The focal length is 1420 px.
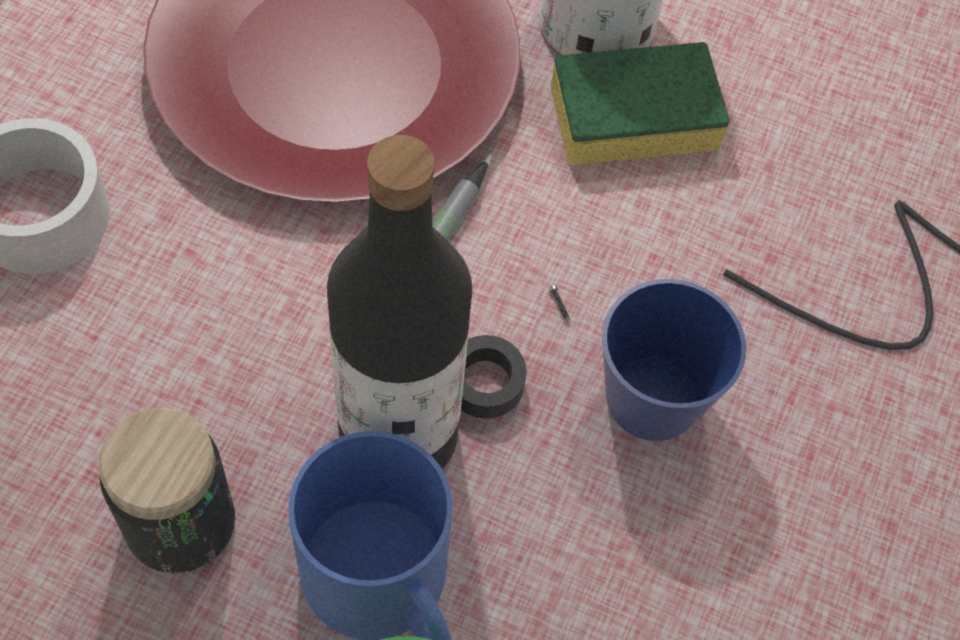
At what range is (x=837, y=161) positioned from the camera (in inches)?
40.16

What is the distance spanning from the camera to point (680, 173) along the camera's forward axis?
1.008 meters

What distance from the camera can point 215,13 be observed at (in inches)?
40.97

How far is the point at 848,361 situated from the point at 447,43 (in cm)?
36.9

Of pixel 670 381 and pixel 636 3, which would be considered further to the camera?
pixel 636 3

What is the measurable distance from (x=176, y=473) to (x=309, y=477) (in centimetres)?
7.2

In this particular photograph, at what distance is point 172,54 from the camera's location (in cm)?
101.1

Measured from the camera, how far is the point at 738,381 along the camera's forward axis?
3.057 ft

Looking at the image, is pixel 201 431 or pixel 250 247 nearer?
pixel 201 431

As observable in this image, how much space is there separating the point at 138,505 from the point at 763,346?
424 millimetres

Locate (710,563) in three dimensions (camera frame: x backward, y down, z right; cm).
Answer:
(-87.2, 15.0, 14.2)

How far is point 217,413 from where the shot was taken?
2.956ft

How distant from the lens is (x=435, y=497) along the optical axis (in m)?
0.812

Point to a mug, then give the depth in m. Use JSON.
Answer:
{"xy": [373, 534], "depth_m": 0.864}

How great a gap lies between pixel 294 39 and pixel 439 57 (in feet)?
0.352

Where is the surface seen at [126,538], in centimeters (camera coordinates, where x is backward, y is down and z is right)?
(-81.8, 12.6, -20.4)

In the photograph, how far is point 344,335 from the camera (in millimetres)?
730

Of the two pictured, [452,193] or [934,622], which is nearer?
[934,622]
